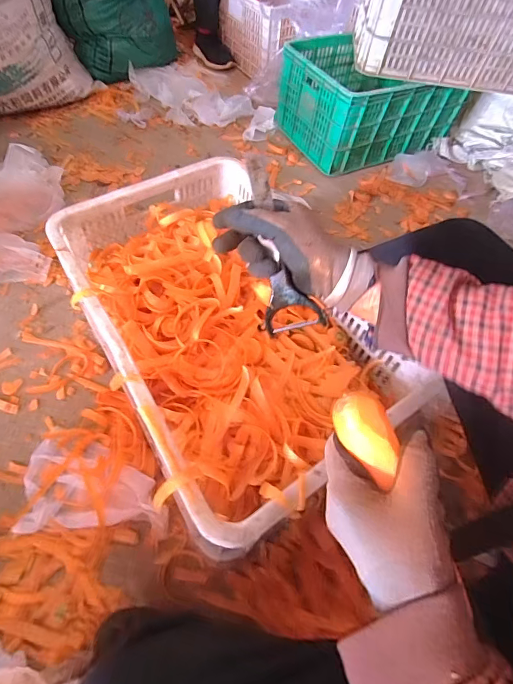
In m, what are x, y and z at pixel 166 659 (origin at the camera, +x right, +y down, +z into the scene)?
(-0.054, 0.173, 0.285)

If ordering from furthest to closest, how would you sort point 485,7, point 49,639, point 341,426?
point 485,7, point 49,639, point 341,426

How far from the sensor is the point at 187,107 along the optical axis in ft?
3.806

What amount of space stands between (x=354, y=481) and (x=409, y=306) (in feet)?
0.469

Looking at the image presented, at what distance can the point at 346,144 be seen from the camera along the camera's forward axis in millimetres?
1004

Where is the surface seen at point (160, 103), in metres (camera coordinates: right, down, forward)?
(-0.331, -0.828, 1.202)

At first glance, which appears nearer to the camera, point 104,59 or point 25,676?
point 25,676

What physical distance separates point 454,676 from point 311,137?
1.119m

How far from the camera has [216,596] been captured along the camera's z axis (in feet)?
2.154

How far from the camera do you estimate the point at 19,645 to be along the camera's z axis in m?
0.590

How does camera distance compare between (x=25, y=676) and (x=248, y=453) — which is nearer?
(x=25, y=676)

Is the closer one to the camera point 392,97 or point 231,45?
point 392,97

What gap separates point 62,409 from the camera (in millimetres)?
735

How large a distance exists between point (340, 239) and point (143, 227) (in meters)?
0.513

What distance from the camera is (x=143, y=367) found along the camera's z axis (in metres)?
0.574

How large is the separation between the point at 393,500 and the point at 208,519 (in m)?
0.194

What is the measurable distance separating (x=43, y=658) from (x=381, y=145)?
1241 millimetres

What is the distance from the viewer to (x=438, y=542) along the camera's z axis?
0.961 feet

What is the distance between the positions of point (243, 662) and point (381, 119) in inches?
43.40

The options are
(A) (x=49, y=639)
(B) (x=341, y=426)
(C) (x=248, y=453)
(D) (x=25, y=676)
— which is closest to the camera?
(B) (x=341, y=426)

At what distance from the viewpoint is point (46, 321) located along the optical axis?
80.3 centimetres

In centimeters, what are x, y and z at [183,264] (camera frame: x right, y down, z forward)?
(-12.0, -13.7, 64.1)

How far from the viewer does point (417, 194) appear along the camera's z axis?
3.559 feet
